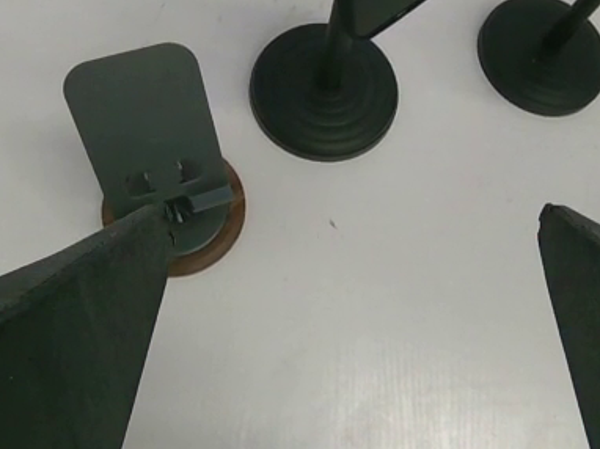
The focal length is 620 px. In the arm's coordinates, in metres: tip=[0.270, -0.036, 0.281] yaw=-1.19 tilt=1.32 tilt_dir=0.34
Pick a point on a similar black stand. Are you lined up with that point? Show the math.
Similar black stand: pixel (541, 51)
Spot straight below the gripper: (285, 350)
Gap right in the picture ≈ 0.193 m
Gap up in the picture ≈ 0.234 m
Picture right, in the arm's axes = (cos(yaw), sin(yaw)) = (cos(-1.19), sin(-1.19)) = (0.372, -0.928)
Picture up, in the arm's axes = (-sin(yaw), cos(yaw)) = (0.928, 0.372)
Move = gap right × picture right + gap up × picture up = 0.193 × (0.372, -0.928) + 0.234 × (0.928, 0.372) = (0.289, -0.092) m
Target = tip + move = (0.270, -0.036) + (0.289, -0.092) = (0.559, -0.128) m
Length of the move = √(0.289² + (-0.092)²) = 0.303 m
Lined up (within 0.02 m)? 0.303 ≥ 0.02, so no
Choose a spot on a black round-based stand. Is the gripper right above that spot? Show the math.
Black round-based stand: pixel (552, 82)
Spot straight below the gripper: (285, 350)
Gap right in the picture ≈ 0.200 m
Gap up in the picture ≈ 0.207 m
Picture right, in the arm's axes = (cos(yaw), sin(yaw)) = (cos(-1.19), sin(-1.19)) = (0.372, -0.928)
Picture up, in the arm's axes = (-sin(yaw), cos(yaw)) = (0.928, 0.372)
Move = gap right × picture right + gap up × picture up = 0.200 × (0.372, -0.928) + 0.207 × (0.928, 0.372) = (0.266, -0.109) m
Target = tip + move = (0.270, -0.036) + (0.266, -0.109) = (0.536, -0.145) m
Length of the move = √(0.266² + (-0.109)²) = 0.287 m
Lined up (within 0.02 m)? 0.287 ≥ 0.02, so no
